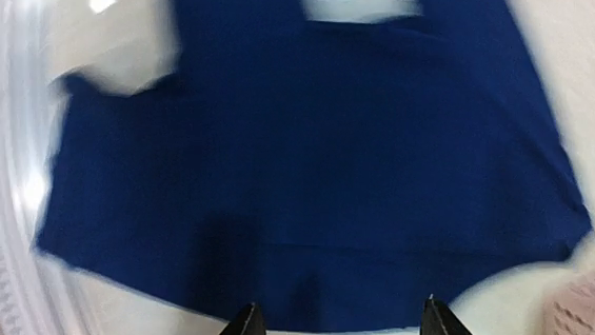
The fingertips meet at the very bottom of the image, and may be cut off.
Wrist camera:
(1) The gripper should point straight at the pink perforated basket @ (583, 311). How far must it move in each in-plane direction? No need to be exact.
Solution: 19 cm right; 12 cm down
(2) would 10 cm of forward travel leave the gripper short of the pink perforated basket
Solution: Nope
